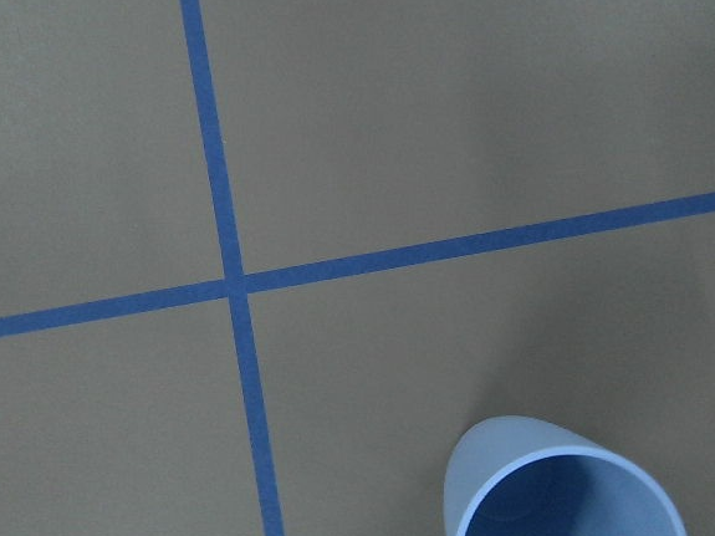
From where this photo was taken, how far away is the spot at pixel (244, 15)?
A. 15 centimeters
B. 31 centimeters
B. 31 centimeters
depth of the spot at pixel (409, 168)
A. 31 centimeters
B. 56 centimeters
A. 31 centimeters
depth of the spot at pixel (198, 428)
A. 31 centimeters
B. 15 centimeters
A. 31 centimeters
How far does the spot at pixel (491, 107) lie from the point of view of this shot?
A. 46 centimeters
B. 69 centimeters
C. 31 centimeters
C. 31 centimeters
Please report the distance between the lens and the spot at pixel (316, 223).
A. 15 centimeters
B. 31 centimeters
B. 31 centimeters
